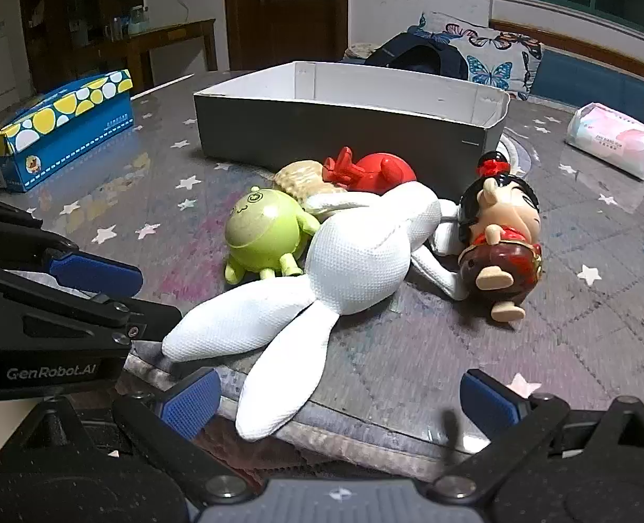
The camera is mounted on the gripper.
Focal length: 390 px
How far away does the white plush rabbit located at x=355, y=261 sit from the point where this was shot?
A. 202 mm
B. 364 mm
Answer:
A
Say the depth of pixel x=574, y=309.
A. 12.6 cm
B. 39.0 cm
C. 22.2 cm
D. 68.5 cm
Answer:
C
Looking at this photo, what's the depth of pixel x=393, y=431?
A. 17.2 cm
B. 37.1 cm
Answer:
A
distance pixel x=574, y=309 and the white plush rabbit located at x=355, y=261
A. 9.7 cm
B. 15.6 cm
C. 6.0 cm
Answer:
B
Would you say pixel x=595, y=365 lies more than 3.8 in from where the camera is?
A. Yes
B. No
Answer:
A
